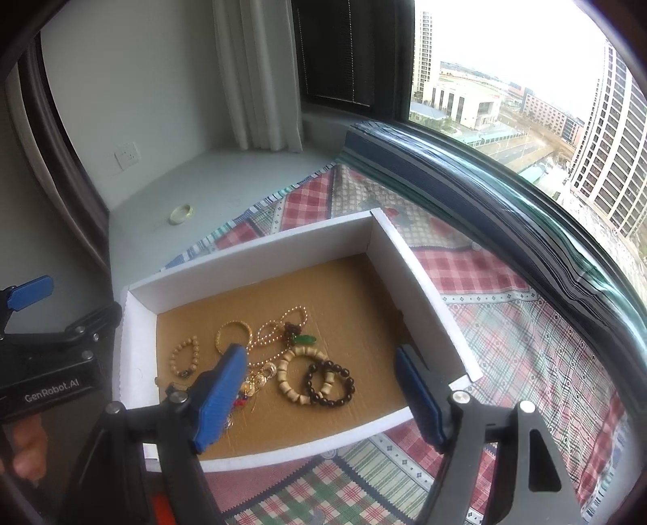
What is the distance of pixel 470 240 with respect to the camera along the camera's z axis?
1.451 feet

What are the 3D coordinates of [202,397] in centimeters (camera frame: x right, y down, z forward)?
(-4.3, 4.3, 7.7)

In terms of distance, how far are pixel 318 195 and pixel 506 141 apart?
503 mm

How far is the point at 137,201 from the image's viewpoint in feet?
2.29

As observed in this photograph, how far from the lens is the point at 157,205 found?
654 mm

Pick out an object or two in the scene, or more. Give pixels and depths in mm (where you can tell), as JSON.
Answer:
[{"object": "dark bead bracelet", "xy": [330, 384]}, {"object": "checked cloth", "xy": [506, 331], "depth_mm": 345}, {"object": "green pendant", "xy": [304, 340], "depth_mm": 366}]

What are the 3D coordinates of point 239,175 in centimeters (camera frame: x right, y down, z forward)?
(-24.4, -31.9, 68.8)

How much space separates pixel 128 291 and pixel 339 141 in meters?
0.67

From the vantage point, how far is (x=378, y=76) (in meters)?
0.51

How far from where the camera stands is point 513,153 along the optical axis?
15.83 inches

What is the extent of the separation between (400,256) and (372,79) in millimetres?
614

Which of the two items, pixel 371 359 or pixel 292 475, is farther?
pixel 371 359

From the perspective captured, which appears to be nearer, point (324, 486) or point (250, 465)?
point (250, 465)

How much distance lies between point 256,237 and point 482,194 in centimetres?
48.4

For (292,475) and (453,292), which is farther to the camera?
(453,292)

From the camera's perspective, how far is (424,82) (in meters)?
0.47

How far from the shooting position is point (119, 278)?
1.611 feet

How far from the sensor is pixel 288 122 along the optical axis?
661 mm
